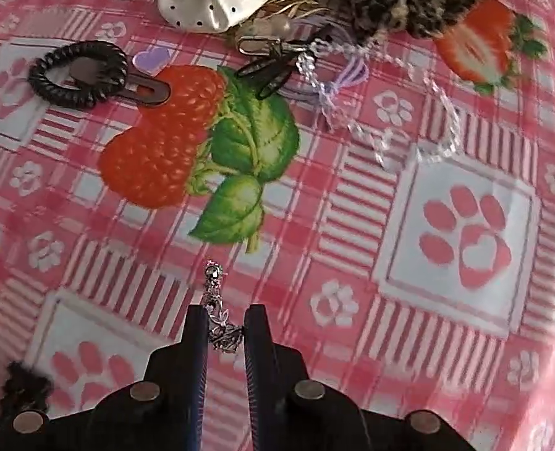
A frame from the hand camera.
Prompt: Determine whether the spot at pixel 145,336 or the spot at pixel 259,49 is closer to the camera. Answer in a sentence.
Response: The spot at pixel 145,336 and the spot at pixel 259,49 differ in depth, and the closer of them is the spot at pixel 145,336.

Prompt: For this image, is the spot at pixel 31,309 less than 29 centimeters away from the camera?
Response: yes

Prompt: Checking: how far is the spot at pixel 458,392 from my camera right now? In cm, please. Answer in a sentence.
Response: Relative to the camera, the spot at pixel 458,392 sits at a depth of 13.9 centimeters.

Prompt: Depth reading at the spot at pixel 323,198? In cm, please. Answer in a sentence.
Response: The estimated depth of the spot at pixel 323,198 from the camera is 15.9 centimeters.

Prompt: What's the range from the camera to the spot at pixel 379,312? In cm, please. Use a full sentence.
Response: The distance from the camera to the spot at pixel 379,312 comes out to 14.8 centimeters.

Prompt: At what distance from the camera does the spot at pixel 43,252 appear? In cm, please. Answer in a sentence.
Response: The range from the camera to the spot at pixel 43,252 is 15.3 centimeters.

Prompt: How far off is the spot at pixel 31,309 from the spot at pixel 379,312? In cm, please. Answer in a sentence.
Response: As the crow flies, the spot at pixel 379,312 to the spot at pixel 31,309 is 15.4 centimeters.

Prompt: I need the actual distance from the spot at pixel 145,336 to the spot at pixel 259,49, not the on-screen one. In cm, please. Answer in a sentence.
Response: The segment joining the spot at pixel 145,336 and the spot at pixel 259,49 has a length of 14.0 centimeters.

